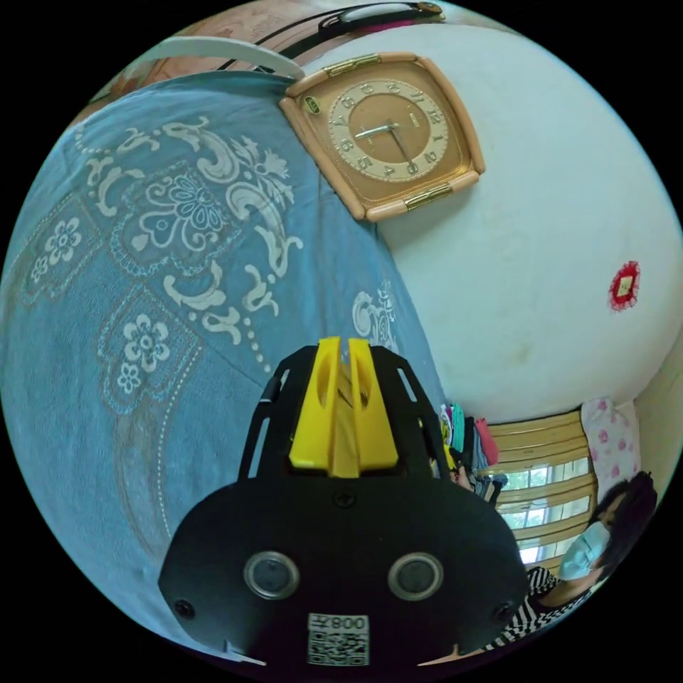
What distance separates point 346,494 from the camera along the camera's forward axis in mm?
49

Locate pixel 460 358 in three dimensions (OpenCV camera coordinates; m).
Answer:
(0.893, 0.088, 1.383)

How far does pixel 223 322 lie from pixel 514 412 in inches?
119.71

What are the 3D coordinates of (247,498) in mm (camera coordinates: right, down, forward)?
(-29, 45, 45)

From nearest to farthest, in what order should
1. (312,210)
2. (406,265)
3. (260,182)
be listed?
(260,182) < (312,210) < (406,265)

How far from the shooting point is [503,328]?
1.04m

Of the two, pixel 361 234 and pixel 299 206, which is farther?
pixel 361 234

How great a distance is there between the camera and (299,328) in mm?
340

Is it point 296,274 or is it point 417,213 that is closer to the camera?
point 296,274

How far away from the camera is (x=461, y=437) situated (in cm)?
147.7

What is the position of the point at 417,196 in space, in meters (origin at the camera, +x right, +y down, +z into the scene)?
(0.247, -0.506, 0.532)

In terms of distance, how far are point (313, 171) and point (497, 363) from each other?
1.71m

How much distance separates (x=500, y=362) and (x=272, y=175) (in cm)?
177.2

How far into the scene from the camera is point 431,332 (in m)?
1.25

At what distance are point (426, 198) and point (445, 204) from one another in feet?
0.66

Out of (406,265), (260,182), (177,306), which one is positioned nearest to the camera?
(177,306)

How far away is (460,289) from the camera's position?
37.02 inches

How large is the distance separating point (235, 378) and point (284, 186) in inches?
15.83

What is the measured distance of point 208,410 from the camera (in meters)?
0.19

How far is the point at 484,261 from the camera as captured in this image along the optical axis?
2.549 feet

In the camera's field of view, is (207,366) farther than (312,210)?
No

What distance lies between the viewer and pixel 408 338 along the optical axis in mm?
903

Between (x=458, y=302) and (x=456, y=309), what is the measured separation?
55 millimetres
